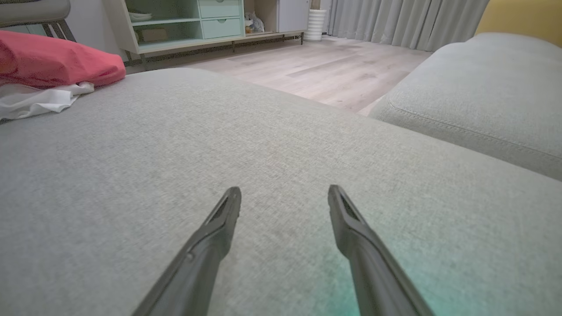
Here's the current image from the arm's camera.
dist point (167,72) to point (93,152)? [centimetres]
around 28.1 cm
dist point (40,193) to point (349,133)? [centimetres]
around 24.6 cm
dist point (372,169) to point (357,70)? [centimetres]
around 199.3 cm
